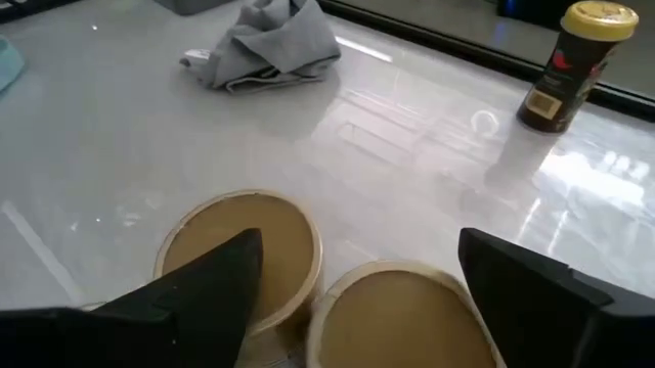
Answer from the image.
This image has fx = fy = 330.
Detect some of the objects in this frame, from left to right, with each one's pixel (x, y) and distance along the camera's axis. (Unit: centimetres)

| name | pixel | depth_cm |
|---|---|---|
| gray cloth | [271, 43] | 33.1 |
| jar with tan lid | [290, 282] | 12.3 |
| brown bottle with yellow lid | [591, 34] | 26.4 |

